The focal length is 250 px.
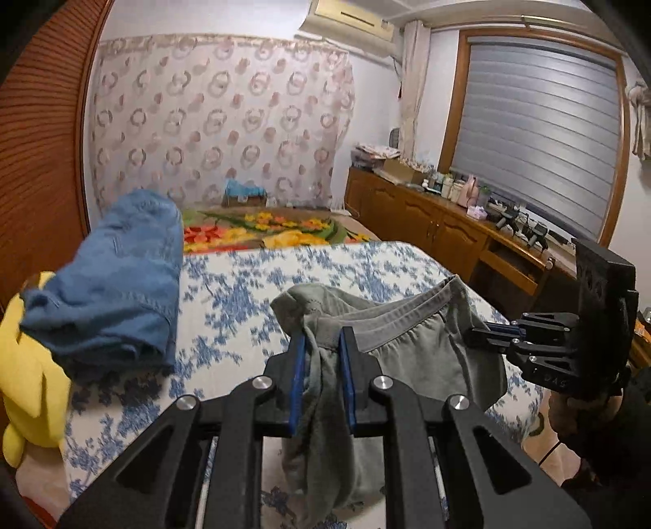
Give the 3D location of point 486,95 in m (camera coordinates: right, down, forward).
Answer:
(1.277, -1.377, 1.272)

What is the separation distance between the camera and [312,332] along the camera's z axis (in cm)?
12.0

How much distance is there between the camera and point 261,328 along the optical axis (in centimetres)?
29.1

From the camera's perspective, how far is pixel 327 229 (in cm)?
135.4

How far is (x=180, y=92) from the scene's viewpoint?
50.74 inches

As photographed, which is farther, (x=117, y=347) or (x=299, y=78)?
(x=299, y=78)

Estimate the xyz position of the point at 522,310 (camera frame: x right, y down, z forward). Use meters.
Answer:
(1.235, 0.249, 1.176)

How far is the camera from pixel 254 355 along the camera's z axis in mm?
255

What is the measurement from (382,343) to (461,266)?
145.1 centimetres

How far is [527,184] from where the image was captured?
1.216m

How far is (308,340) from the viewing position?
4.55 inches

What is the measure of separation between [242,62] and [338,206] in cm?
165.2

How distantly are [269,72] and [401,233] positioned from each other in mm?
1683

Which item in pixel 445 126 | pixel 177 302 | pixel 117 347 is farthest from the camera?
pixel 445 126

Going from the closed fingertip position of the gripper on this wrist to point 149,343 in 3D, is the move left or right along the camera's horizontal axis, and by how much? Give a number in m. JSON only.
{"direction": "left", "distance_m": 0.144}

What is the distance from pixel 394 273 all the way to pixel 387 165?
5.641ft

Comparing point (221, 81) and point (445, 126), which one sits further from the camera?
point (445, 126)

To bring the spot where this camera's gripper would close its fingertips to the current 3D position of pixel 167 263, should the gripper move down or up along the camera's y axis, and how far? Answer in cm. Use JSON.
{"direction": "up", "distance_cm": 4.2}

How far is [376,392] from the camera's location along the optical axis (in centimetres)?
7.2

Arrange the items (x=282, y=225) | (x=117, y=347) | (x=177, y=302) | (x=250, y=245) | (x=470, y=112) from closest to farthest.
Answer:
(x=117, y=347) → (x=177, y=302) → (x=250, y=245) → (x=282, y=225) → (x=470, y=112)

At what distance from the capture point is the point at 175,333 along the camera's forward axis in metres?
0.240

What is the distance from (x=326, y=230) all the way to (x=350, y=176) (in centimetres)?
122.0

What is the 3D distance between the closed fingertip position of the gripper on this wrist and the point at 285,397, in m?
0.060

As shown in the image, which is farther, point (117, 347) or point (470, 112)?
point (470, 112)

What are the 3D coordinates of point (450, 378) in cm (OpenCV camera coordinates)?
(10.5, 8.9, 17.3)

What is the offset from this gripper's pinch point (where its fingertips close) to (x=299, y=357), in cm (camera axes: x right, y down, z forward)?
(-1.0, 0.1, -3.1)

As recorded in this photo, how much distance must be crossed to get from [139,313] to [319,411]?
174mm
